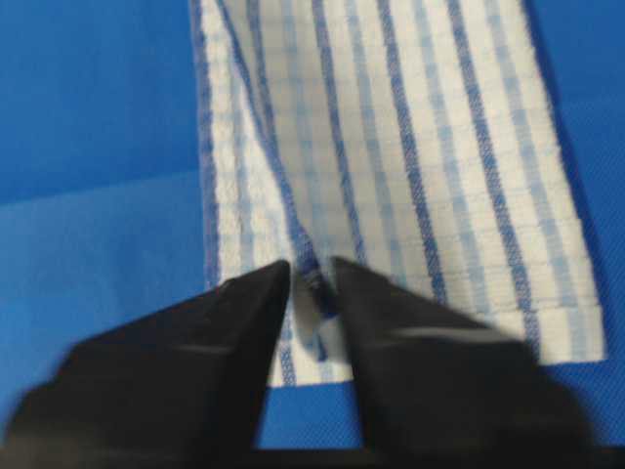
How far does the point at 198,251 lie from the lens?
241mm

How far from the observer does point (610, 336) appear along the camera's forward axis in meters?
0.21

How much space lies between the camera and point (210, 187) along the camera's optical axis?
246 mm

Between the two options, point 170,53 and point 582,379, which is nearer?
point 582,379

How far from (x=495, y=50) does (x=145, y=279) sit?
0.16 m

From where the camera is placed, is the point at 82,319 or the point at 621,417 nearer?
the point at 621,417

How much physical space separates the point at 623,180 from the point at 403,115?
7.9cm

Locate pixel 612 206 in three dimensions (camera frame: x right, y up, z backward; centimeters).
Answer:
(10.3, 1.2, -21.5)

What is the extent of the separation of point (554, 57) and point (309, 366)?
0.14 m

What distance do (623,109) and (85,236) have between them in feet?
0.68

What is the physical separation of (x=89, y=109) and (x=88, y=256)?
65mm

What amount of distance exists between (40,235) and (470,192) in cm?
17.0

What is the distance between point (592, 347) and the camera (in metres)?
0.20

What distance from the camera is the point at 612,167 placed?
0.719 feet

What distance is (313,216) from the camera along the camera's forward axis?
0.23 meters

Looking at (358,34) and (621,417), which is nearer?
(621,417)

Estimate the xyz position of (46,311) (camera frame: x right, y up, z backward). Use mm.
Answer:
(-103, -27, -249)

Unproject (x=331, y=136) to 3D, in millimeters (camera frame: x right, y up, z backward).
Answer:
(9, 41, -241)

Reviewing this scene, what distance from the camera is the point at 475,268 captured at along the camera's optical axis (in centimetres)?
21.7

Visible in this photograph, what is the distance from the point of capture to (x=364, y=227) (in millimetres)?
230

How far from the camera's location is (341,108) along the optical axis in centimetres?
24.3
